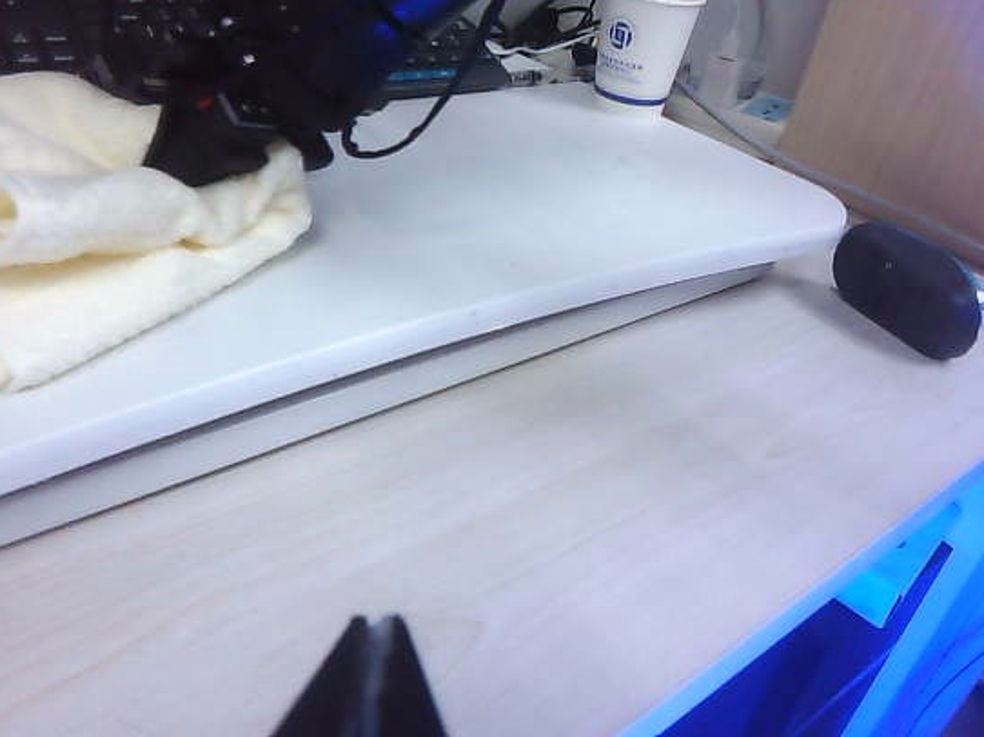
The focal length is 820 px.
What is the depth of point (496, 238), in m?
0.412
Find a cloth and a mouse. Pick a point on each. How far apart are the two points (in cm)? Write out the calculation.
Cloth: pixel (29, 247), depth ≈ 27.2 cm
Mouse: pixel (895, 278), depth ≈ 47.9 cm
Offset across the image ≈ 39.3 cm
Depth offset = 47.9 − 27.2 = 20.7 cm
Straight-line distance = √(offset across the image² + depth offset²) = √(39.3² + 20.7²) = 44.4 cm
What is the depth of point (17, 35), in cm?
46.8
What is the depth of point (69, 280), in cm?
29.4
